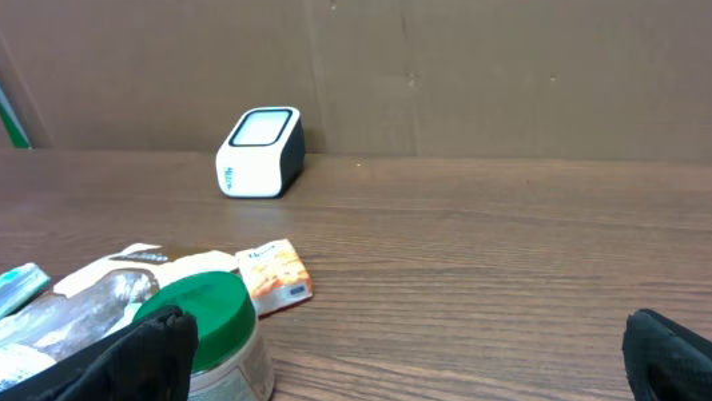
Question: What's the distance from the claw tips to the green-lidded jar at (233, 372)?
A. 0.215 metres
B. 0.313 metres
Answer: A. 0.215 metres

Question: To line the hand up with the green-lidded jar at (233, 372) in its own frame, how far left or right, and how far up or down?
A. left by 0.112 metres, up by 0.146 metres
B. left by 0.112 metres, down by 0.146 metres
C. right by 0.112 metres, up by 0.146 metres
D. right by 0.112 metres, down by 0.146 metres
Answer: B. left by 0.112 metres, down by 0.146 metres

